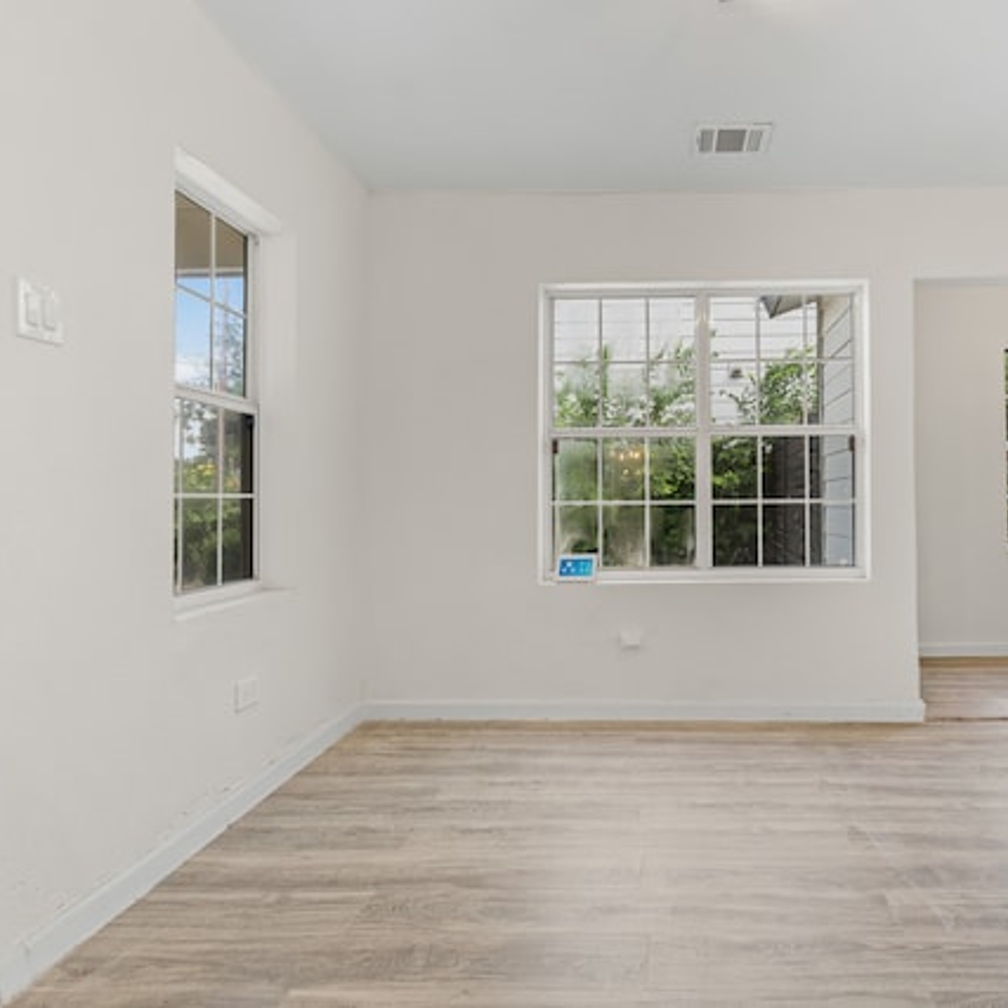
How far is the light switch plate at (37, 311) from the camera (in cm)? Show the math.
Edge pixels: (18, 279), (62, 343)
Actual size ≈ 18.0 cm
Apparent size = √((62 − 18)² + (343 − 279)²) = 78 px
Focal length ≈ 980 px
Distance from the camera = focal length × actual size / apparent size = 980 × 18.0 / 78 = 226.2 cm
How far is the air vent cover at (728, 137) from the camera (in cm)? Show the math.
Edge pixels: (694, 140), (768, 137)
Actual size ≈ 31.6 cm
Apparent size = √((768 − 694)² + (140 − 137)²) = 74 px
Distance from the camera = focal length × actual size / apparent size = 980 × 31.6 / 74 = 418.5 cm
